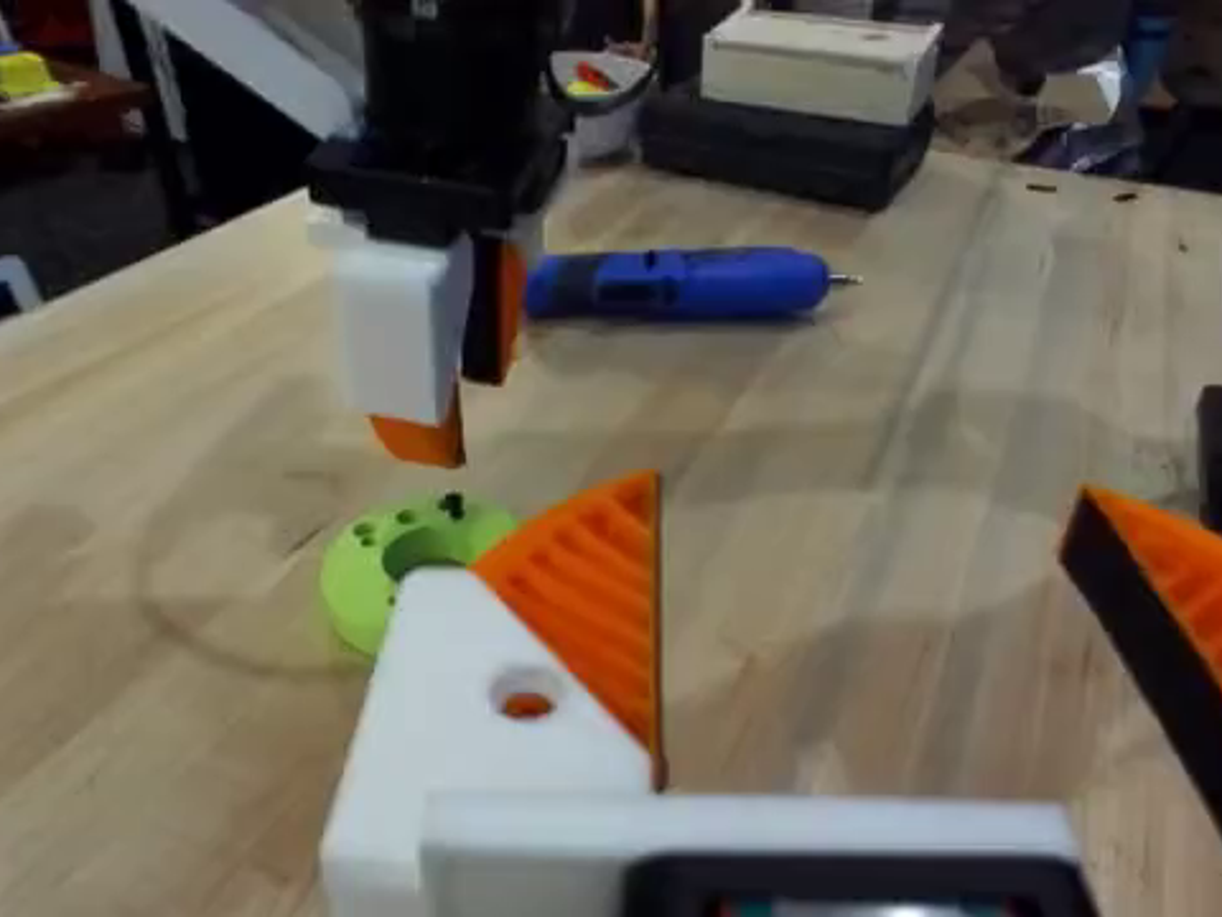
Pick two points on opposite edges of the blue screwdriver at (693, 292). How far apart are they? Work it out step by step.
Physical size ≈ 4.4 cm
Endpoints: (693, 250), (693, 319)
Size in the image = 319 - 250 = 69 px
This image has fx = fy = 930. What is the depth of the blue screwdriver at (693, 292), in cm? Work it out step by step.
Depth = focal length × physical size / size in the image = 930 × 4.4 / 69 = 59.3 cm
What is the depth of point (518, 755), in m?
0.125
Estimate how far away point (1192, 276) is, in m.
0.701
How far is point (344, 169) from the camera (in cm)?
27.7
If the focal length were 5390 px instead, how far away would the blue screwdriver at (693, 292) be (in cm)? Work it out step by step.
Depth = focal length × physical size / size in the image = 5390 × 4.4 / 69 = 343.7 cm
